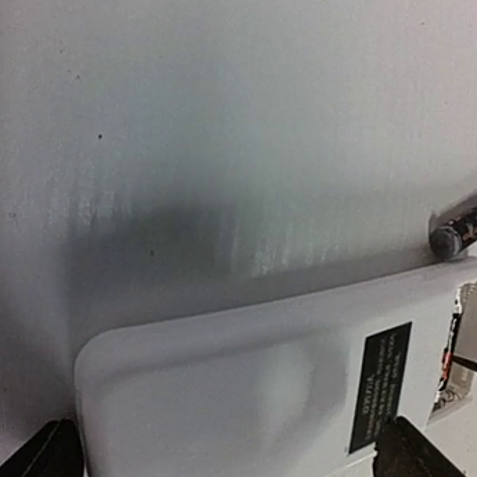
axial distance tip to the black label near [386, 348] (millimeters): 24
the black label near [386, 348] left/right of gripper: right
